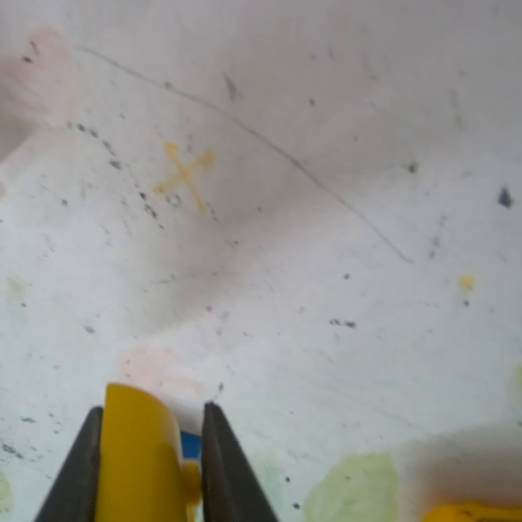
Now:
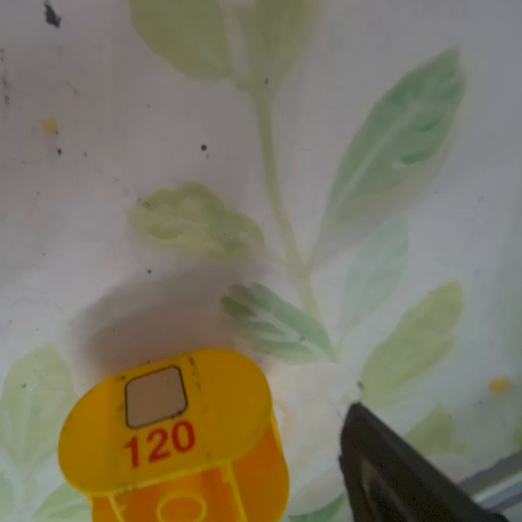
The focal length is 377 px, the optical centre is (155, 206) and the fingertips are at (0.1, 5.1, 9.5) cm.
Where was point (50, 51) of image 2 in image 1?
[492, 224]
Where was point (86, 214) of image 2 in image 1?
[472, 359]
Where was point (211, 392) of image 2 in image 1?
out of view
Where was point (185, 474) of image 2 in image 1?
out of view
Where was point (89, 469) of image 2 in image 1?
out of view
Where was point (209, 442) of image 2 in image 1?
out of view
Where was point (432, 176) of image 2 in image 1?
out of view
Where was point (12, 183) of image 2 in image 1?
[408, 318]
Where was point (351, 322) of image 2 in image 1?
out of view
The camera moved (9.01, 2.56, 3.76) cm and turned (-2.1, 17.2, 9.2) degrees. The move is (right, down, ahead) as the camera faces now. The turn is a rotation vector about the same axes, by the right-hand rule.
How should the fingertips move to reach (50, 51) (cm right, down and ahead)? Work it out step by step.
Same point in image 1: (492, 224)
Lens distortion: small
With the camera's turn undone = (492, 224) rotated by (2.1, -17.2, -9.2) degrees = (326, 172)
Disparity in x = 326 - 50 = 276 px
Pixels from centre = 326 - 155 = 171 px
Depth = (focal length * move right - pixels from centre * move ahead) / disparity = (377 * 9.01 - 171 * 3.76) / 276 = (3396.77 - 642.96) / 276 = 2753.81 / 276 = 10.0 cm
Right of the camera: about -2.8 cm
Down from the camera: about -3.8 cm
From the fingertips = (right, down, depth) - fingertips = (-2.8, -3.8, 10.0) - (0.1, 5.1, 9.5) = (-2.9, -8.9, 0.5) cm
Would closing now pinch that exact spot? no
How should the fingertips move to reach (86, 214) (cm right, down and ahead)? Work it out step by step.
Same point in image 1: (472, 359)
Lens distortion: small
With the camera's turn undone = (472, 359) rotated by (2.1, -17.2, -9.2) degrees = (327, 283)
Disparity in x = 327 - 86 = 241 px
Pixels from centre = 327 - 155 = 172 px
Depth = (focal length * move right - pixels from centre * move ahead) / disparity = (377 * 9.01 - 172 * 3.76) / 241 = (3396.77 - 646.72) / 241 = 2750.05 / 241 = 11.4 cm
Right of the camera = (x - centre x) * depth / focal length = (86 - 155) * 11.4 / 377 = -2.1 cm
Down from the camera = (y - centre y) * depth / focal length = (214 - 206) * 11.4 / 377 = 0.2 cm
From the fingertips = (right, down, depth) - fingertips = (-2.1, 0.2, 11.4) - (0.1, 5.1, 9.5) = (-2.2, -4.9, 1.9) cm
Would closing now pinch that exact spot? no
